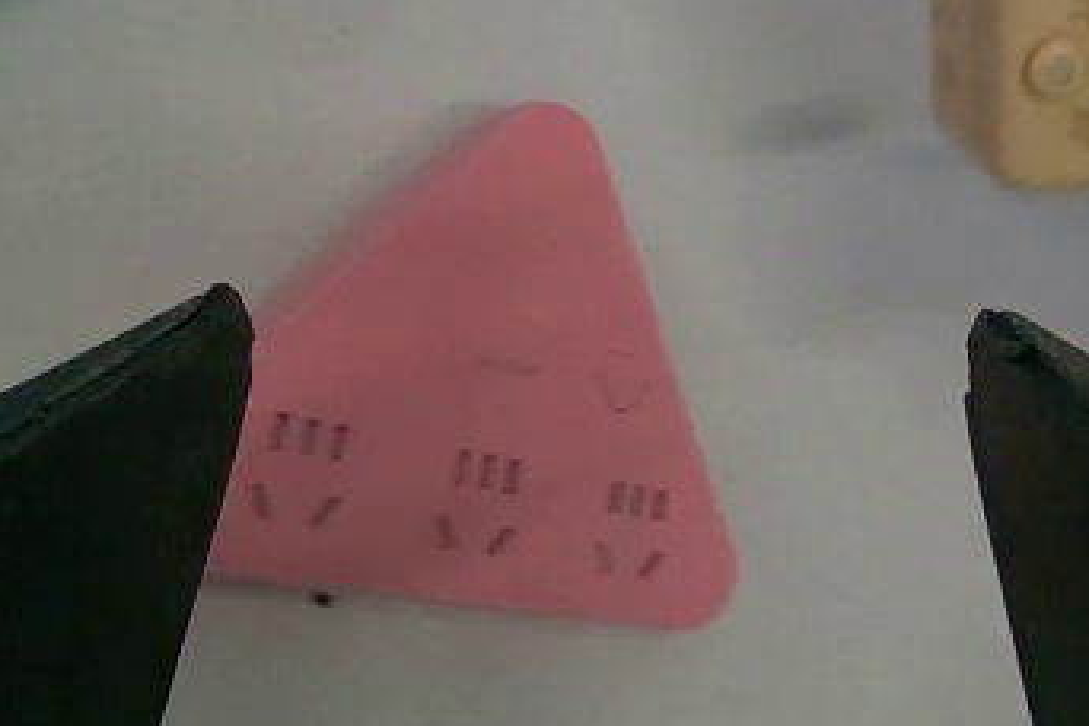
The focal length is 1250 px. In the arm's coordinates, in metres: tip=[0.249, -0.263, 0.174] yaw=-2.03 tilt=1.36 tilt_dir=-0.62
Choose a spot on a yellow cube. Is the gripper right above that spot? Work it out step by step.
Yellow cube: at (1074, 78)
Going straight down, the gripper lands at: (161, 503)
Error right in the picture: about 0.122 m
Error up in the picture: about 0.083 m
Picture right, in the arm's axes = (cos(yaw), sin(yaw)) = (cos(-2.03), sin(-2.03)) = (-0.443, -0.896)
Picture up, in the arm's axes = (-sin(yaw), cos(yaw)) = (0.896, -0.443)
Move = error right * picture right + error up * picture up = 0.122 * (-0.443, -0.896) + 0.083 * (0.896, -0.443) = (0.020, -0.146) m
Goal = tip + move = (0.249, -0.263) + (0.020, -0.146) = (0.269, -0.409) m
Length of the move = sqrt(0.020^2 + (-0.146)^2) = 0.147 m
Lined up (within 0.02 m)? 0.147 >= 0.02, so no
